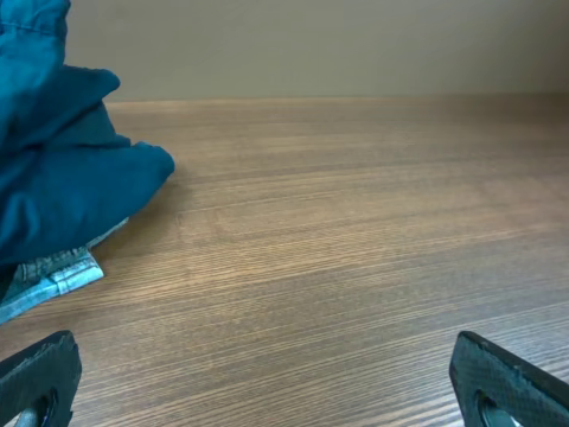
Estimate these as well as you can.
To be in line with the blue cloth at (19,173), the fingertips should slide 7 inches to the left.
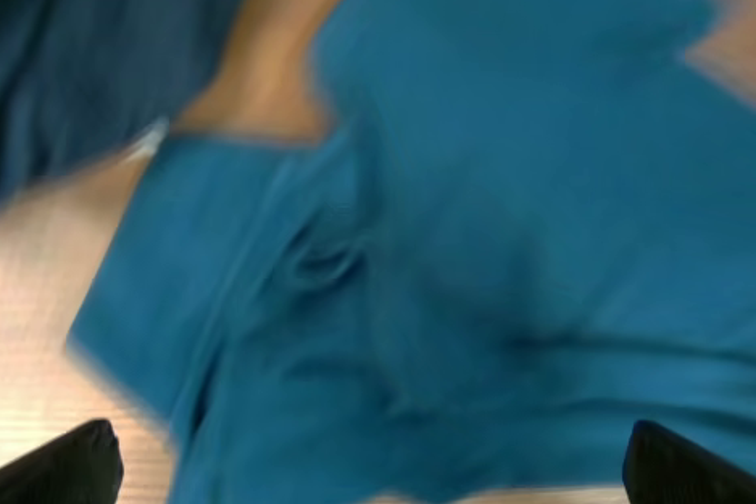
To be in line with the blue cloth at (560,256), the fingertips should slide 5 inches to the right.
